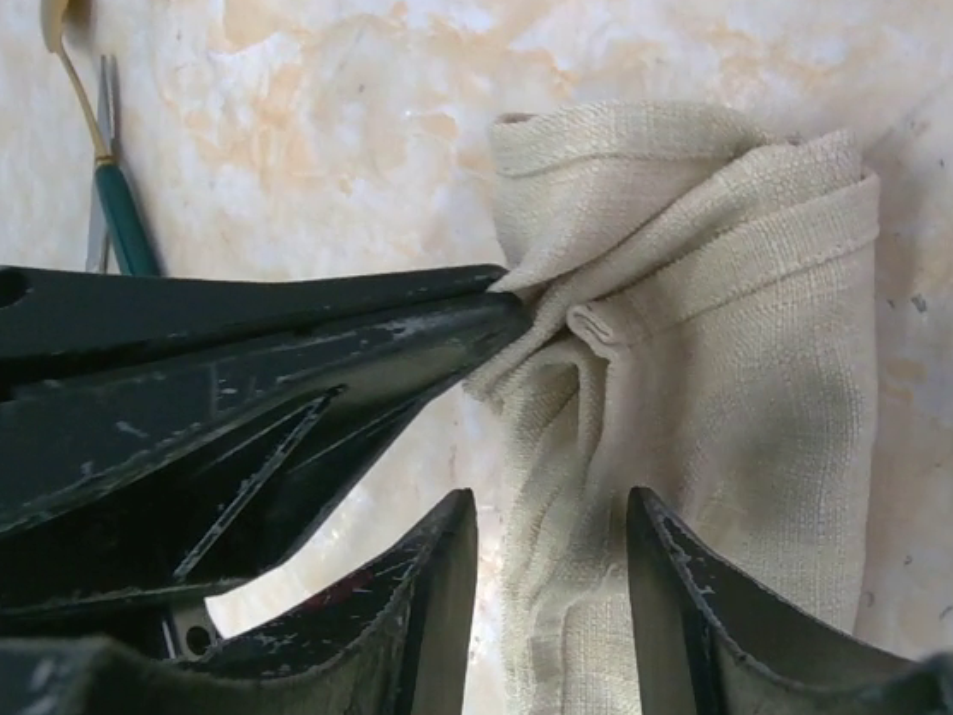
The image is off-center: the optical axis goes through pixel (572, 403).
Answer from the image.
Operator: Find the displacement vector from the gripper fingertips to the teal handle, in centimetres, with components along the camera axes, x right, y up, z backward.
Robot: (-18.7, 10.8, -15.7)
